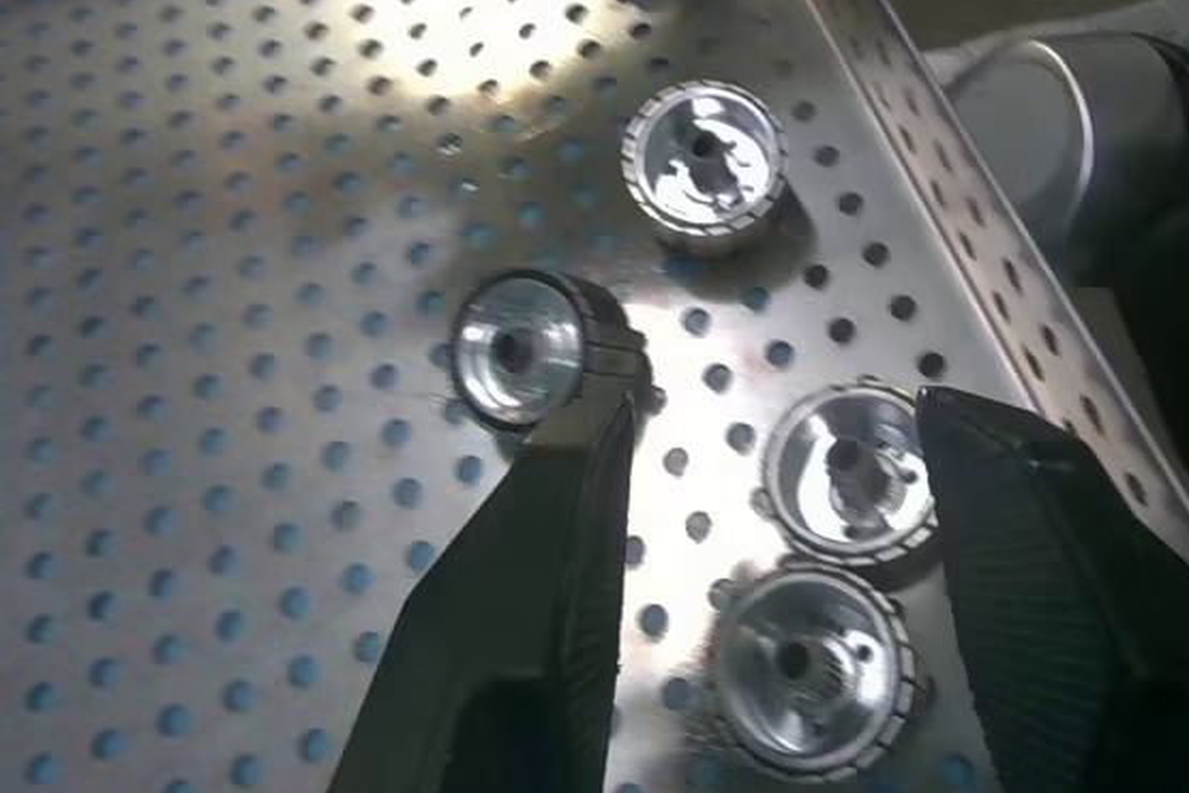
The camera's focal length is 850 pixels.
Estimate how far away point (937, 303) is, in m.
0.190
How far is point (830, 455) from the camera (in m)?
0.174
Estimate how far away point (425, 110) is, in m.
0.237
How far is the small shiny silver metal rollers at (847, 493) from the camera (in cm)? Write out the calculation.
Real span ≈ 3.6 cm
Edge pixels: (825, 388), (862, 562)
Span in the image = √((862 − 825)² + (562 − 388)²) = 178 px
Distance from the camera = focal length × real span ÷ span in the image = 850 × 3.6 ÷ 178 = 17.2 cm
